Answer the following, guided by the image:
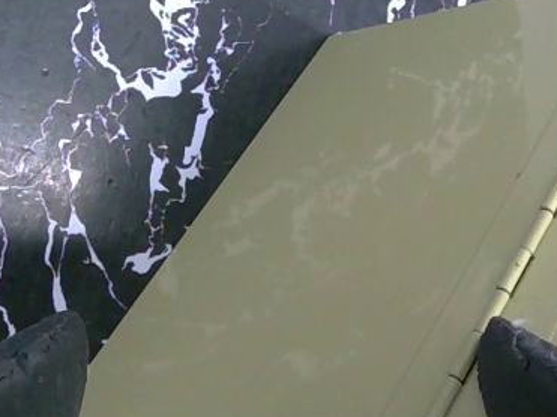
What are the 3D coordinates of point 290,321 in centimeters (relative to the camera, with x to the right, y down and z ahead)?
(0.4, 3.6, 20.5)

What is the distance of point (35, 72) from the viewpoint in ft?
0.846

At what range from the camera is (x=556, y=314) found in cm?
14.8

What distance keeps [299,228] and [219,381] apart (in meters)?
0.062

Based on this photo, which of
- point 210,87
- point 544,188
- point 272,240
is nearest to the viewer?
point 544,188

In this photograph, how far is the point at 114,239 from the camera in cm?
28.0

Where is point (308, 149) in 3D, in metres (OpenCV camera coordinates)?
(0.013, -0.024, 0.272)

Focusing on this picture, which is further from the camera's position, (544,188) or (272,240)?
(272,240)

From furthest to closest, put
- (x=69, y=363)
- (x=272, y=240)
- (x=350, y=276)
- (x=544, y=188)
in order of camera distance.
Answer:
(x=272, y=240) → (x=350, y=276) → (x=544, y=188) → (x=69, y=363)

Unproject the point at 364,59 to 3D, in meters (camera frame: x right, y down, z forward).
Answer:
(0.038, -0.065, 0.289)

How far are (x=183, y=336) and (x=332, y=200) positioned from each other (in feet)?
0.251

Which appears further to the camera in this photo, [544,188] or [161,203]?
[161,203]

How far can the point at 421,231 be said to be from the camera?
189 mm

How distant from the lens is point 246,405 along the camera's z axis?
0.193m

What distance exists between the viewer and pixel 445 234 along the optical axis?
181 millimetres

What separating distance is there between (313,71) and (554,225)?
0.597ft

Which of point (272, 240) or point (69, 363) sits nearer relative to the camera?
point (69, 363)

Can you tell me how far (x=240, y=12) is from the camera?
30.8 centimetres

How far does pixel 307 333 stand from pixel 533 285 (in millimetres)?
69

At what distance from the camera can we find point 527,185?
0.173 metres

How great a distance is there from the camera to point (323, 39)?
335 millimetres

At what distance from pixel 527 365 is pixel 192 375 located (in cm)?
13.4

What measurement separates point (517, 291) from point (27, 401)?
0.111m
